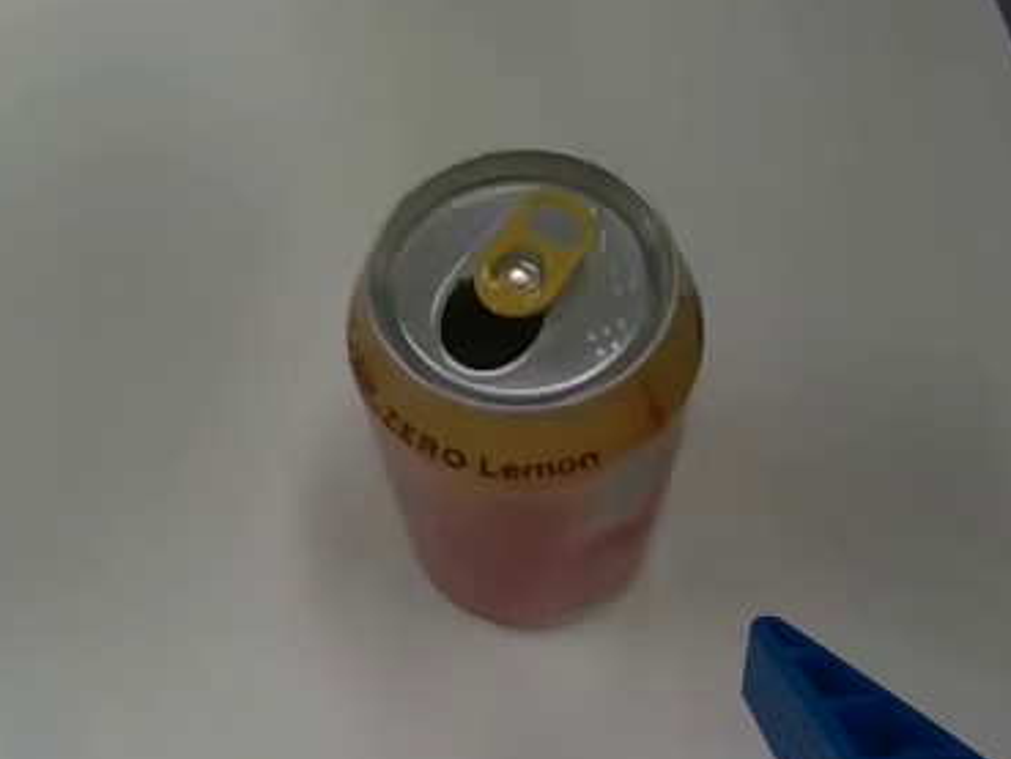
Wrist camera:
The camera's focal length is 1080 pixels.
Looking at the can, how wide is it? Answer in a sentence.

The real width of the can is roughly 62 millimeters.

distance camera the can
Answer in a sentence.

The depth of the can is 180 millimeters.

